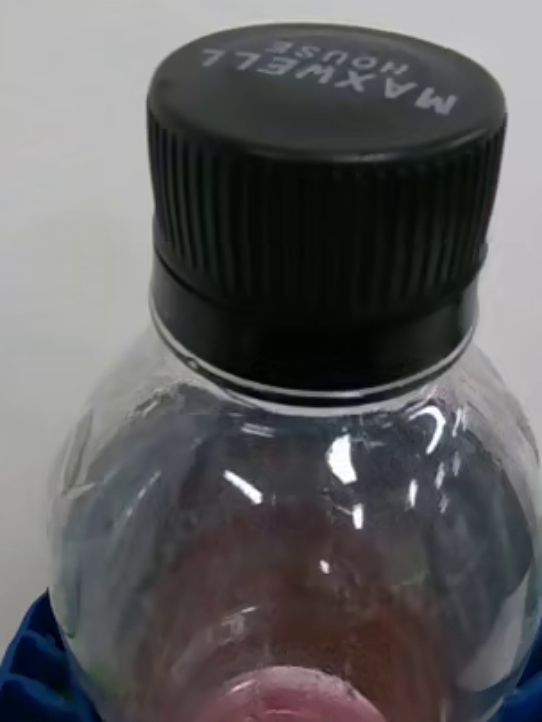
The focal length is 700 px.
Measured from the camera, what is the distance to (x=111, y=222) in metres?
0.18

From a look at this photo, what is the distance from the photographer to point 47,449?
0.667ft

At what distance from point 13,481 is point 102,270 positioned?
0.07 metres

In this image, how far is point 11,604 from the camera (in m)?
0.22

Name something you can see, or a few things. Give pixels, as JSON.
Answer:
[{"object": "PET bottle", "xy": [304, 537]}, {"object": "black cap", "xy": [326, 190]}]

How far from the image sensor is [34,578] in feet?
0.72

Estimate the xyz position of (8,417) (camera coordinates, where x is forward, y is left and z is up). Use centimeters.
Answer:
(19.4, 7.1, -1.5)

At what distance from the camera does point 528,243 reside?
0.25 meters

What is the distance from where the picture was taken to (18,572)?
8.51 inches

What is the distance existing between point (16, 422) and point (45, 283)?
4.0cm

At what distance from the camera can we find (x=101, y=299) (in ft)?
0.63

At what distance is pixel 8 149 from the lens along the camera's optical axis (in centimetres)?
17.0

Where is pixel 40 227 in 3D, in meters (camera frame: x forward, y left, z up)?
(0.179, 0.058, 0.033)
